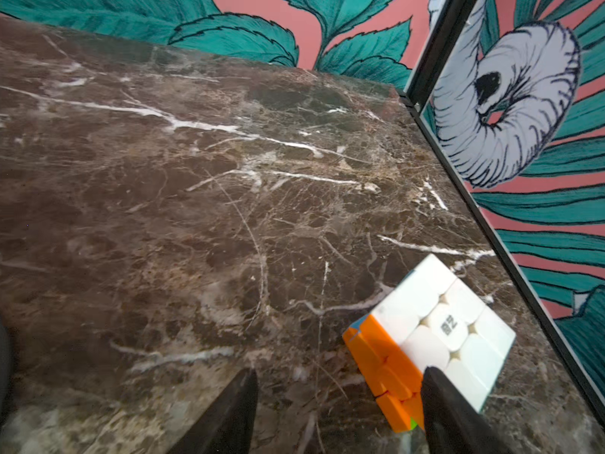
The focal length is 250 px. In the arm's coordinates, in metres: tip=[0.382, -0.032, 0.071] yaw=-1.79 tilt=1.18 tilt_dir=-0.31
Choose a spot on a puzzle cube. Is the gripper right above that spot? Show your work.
Puzzle cube: at (432, 325)
Spot straight below the gripper: (316, 405)
Error right in the picture ≈ 0.045 m
Error up in the picture ≈ 0.023 m
Picture right, in the arm's axes = (cos(yaw), sin(yaw)) = (cos(-1.79), sin(-1.79)) = (-0.217, -0.976)
Picture up, in the arm's axes = (-sin(yaw), cos(yaw)) = (0.976, -0.217)
Move = error right · picture right + error up · picture up = 0.045 · (-0.217, -0.976) + 0.023 · (0.976, -0.217) = (0.013, -0.049) m
New position = tip + move = (0.382, -0.032) + (0.013, -0.049) = (0.395, -0.081) m
Distance to move = √(0.013² + (-0.049)²) = 0.051 m
Lined up (within 0.02 m)? 0.051 ≥ 0.02, so no
